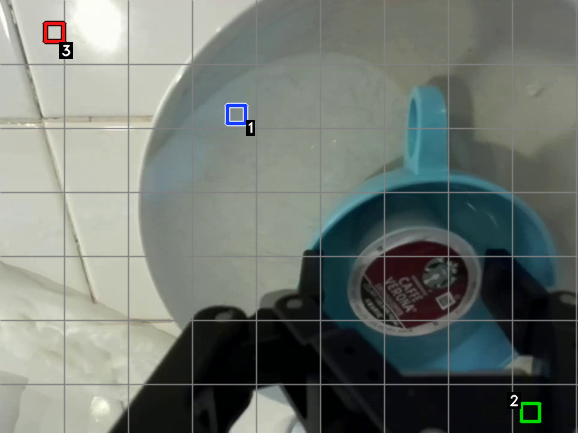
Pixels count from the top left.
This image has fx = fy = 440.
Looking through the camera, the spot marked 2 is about 8.1 cm away.
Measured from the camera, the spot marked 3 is 18.8 cm away.
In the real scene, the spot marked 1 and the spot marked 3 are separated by 8.1 cm, point to point.
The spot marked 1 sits 18.1 cm from the camera.
